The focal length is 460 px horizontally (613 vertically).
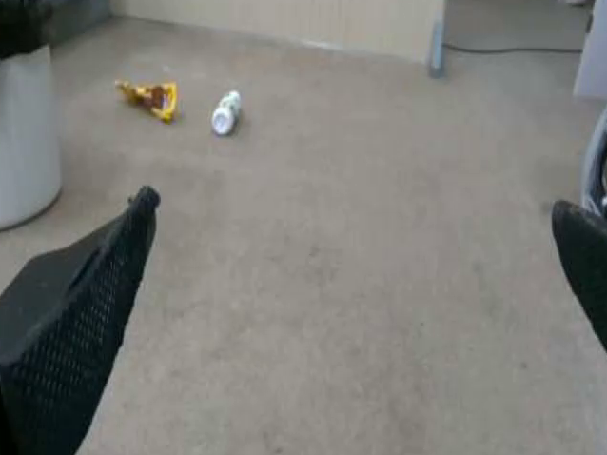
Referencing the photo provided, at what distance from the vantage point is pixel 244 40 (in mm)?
1611

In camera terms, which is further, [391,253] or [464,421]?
[391,253]

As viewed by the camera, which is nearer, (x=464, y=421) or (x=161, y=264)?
(x=464, y=421)

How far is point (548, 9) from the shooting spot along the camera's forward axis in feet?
8.501

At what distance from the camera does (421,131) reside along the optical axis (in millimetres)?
1146

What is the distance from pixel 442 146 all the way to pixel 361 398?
2.220 ft

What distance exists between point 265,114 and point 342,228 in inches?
17.38

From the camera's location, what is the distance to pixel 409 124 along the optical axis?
1.171m

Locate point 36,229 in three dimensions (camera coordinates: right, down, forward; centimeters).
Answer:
(-42.9, 0.3, 75.6)

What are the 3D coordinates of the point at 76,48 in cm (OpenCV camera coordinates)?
(-69.8, -41.3, 144.2)

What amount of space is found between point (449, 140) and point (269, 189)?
0.487 m

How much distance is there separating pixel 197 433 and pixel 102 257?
446 mm

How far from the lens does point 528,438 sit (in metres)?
0.516

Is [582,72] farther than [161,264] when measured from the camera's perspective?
Yes

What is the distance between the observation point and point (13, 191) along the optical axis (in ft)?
2.423

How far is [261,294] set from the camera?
670 millimetres

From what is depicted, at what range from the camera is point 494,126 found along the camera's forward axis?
1.211 metres

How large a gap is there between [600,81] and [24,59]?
1549 mm

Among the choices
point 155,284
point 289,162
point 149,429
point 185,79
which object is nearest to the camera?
point 149,429

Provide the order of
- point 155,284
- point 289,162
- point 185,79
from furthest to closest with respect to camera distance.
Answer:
point 185,79 > point 289,162 > point 155,284

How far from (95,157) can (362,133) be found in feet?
1.919

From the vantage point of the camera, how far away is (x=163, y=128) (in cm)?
105.6

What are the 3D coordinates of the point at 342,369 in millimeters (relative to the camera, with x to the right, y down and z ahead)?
(47, 133, 576)
